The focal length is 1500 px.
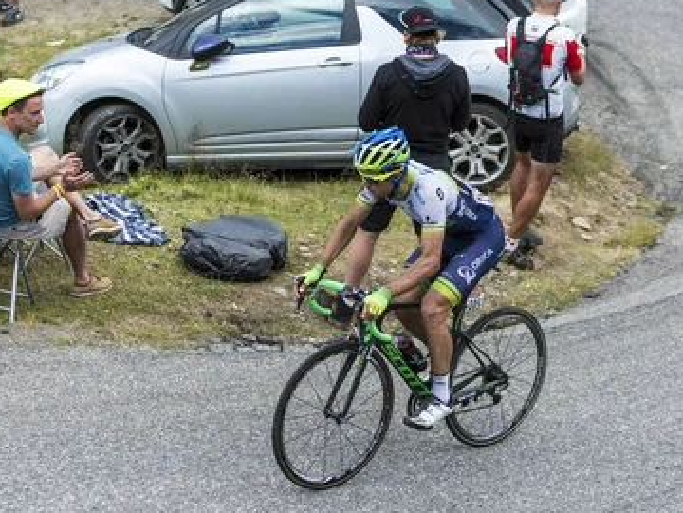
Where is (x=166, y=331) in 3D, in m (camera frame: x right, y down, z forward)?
(-1.06, 0.45, 9.15)

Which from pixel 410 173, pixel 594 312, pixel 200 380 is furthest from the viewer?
pixel 594 312

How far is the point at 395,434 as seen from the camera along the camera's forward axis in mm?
8114

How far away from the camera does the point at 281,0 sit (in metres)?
11.5

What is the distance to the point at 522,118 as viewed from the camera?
10.5 m

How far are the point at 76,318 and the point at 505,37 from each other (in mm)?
3887

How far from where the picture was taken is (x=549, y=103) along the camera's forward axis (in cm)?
1036

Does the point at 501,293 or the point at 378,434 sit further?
the point at 501,293

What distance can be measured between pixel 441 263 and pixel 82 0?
33.2 ft

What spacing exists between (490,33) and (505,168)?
3.51 feet

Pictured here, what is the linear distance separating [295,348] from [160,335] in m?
0.81

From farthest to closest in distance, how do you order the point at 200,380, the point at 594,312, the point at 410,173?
the point at 594,312 → the point at 200,380 → the point at 410,173

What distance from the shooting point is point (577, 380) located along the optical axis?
29.3 ft

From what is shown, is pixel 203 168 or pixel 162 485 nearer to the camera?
pixel 162 485

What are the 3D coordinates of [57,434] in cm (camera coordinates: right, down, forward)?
(-145, 91, 777)

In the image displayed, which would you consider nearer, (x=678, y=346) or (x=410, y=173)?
(x=410, y=173)

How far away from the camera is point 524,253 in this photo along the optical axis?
1089cm

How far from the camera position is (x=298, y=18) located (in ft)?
37.7

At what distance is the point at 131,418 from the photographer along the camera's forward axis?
8006 mm

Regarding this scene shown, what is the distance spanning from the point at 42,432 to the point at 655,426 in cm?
331

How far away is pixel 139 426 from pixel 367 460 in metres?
1.23

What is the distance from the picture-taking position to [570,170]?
12624 millimetres

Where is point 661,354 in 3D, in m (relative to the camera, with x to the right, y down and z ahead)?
(2.00, 0.61, 9.35)
